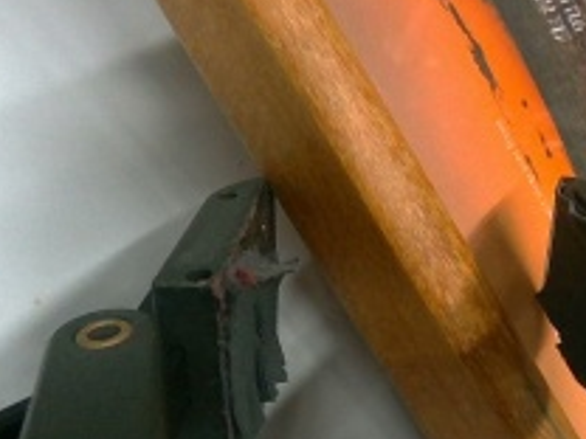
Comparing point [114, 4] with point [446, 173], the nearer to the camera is point [446, 173].
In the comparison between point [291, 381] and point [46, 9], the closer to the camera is point [291, 381].
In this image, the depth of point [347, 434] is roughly 0.109 meters.
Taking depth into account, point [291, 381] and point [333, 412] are 0.009 meters apart.
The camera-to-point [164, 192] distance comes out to 0.122 meters.
